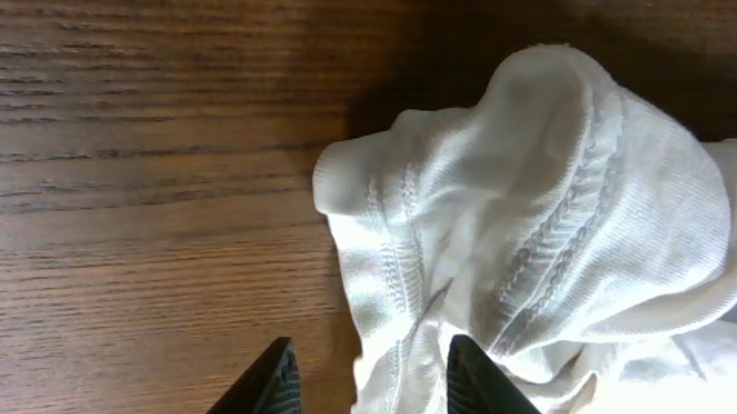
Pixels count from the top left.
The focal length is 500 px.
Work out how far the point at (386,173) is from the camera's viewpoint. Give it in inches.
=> 4.0
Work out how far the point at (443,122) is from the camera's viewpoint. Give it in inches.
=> 3.8
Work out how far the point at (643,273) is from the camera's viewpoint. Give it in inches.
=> 4.4
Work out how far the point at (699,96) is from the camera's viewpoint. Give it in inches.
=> 4.7
